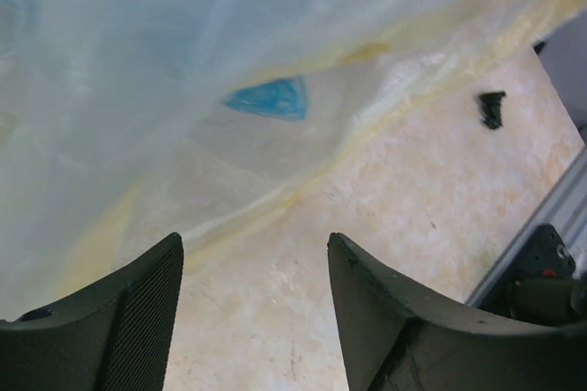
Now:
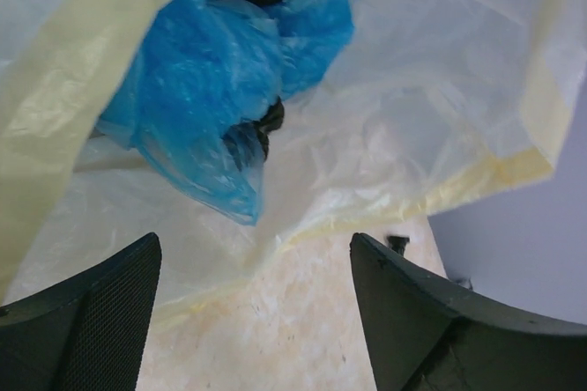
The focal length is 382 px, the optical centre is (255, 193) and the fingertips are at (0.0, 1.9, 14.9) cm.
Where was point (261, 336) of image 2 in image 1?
[339, 218]
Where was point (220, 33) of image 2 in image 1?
out of view
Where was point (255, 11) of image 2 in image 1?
out of view
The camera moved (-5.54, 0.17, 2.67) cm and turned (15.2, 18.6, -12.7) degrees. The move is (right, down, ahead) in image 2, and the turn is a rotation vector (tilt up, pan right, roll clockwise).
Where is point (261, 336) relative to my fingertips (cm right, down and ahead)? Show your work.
Match in image 1: (339, 218)
Lens distortion: small
With the camera's turn undone = (339, 218) rotated by (-15.2, -18.6, 12.7) degrees = (195, 328)
Disparity in x = 195 - 261 = -66 px
Pixels from centre = 195 - 255 = -60 px
Depth = (focal length × move right - pixels from centre × move ahead) / disparity = (382 × (-5.54) - (-60) × 2.67) / (-66) = (-2116.28 - (-160.2)) / (-66) = -1956.08 / (-66) = 29.6 cm
Right of the camera = (x - centre x) × depth / focal length = (261 - 255) × 29.6 / 382 = 0.5 cm
Down from the camera = (y - centre y) × depth / focal length = (336 - 193) × 29.6 / 382 = 11.1 cm
From the fingertips = (right, down, depth) - fingertips = (0.5, 11.1, 29.6) - (0.0, 1.9, 14.9) = (0.5, 9.2, 14.7) cm
Would closing now pinch that exact spot? no
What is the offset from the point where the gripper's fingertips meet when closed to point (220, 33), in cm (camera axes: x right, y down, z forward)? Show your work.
Match in image 1: out of view, so can't triangulate
Depth by eye ≈ 17.6 cm
Right of the camera = (x - centre x) × depth / focal length = (220 - 255) × 17.6 / 382 = -1.6 cm
Down from the camera = (y - centre y) × depth / focal length = (33 - 193) × 17.6 / 382 = -7.4 cm
From the fingertips = (right, down, depth) - fingertips = (-1.6, -7.4, 17.6) - (0.0, 1.9, 14.9) = (-1.6, -9.3, 2.7) cm
Would closing now pinch that exact spot? no
